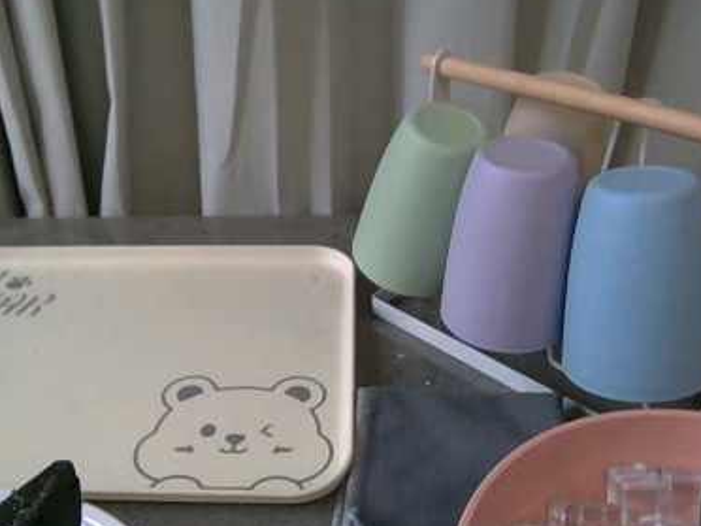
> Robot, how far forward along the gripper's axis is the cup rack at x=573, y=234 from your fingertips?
11.0 in
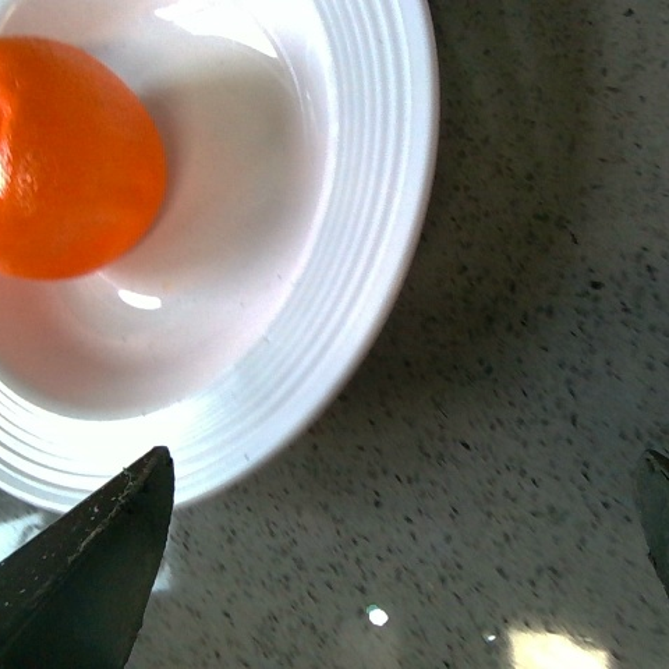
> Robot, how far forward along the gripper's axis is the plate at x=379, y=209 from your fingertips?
2.3 in
